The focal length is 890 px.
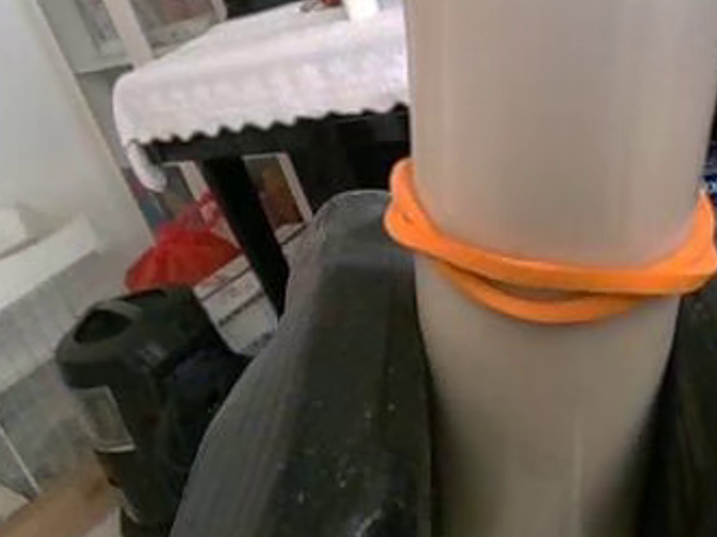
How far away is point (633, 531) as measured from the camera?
7.1cm

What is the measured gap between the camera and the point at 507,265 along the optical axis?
0.190ft

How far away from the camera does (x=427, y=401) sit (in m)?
0.069

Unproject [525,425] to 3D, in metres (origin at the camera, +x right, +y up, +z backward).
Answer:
(0.013, -0.012, -0.067)

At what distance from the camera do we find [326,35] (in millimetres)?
1121

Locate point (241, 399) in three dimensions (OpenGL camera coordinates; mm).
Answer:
(-9, -10, -72)

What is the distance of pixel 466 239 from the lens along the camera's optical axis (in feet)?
0.196

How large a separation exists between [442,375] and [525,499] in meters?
0.013

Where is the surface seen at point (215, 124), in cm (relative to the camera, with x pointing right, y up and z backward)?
(-20.8, 21.4, -131.5)

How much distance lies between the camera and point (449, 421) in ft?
0.234

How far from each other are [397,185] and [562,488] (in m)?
0.028

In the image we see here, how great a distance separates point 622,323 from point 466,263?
0.012 m

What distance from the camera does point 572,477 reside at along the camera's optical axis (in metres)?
0.070

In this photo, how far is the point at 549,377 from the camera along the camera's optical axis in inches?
2.52

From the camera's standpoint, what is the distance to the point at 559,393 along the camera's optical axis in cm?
6.5
